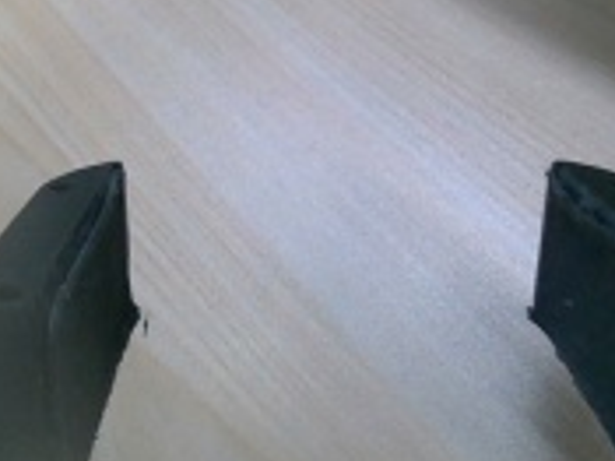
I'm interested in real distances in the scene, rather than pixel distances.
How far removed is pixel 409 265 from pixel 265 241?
0.097ft

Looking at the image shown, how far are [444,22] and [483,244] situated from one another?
0.174ft

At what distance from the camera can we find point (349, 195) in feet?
0.500

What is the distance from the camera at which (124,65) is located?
18.7cm

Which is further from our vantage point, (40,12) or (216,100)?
(40,12)

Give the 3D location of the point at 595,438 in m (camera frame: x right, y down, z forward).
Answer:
(0.044, 0.031, 0.122)

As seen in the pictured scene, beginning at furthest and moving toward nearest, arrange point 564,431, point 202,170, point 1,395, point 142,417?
point 202,170
point 142,417
point 564,431
point 1,395

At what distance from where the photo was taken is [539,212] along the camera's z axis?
0.140 metres

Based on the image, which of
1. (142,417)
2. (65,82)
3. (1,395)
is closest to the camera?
(1,395)

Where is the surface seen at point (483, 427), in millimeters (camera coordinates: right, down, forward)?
(28, 31, 127)

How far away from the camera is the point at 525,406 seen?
12.6cm

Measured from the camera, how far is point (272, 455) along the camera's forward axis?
135 millimetres

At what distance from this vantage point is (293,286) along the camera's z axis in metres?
0.147

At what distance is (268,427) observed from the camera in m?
0.137

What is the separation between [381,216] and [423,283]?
16mm

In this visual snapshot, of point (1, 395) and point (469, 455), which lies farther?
point (469, 455)

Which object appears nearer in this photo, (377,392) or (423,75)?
(377,392)

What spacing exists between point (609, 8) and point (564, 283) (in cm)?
8.1

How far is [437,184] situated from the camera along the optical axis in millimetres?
148

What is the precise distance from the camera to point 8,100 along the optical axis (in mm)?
194

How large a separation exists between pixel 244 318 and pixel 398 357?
0.101 feet

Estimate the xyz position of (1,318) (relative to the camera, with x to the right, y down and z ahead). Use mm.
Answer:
(-27, 8, 68)
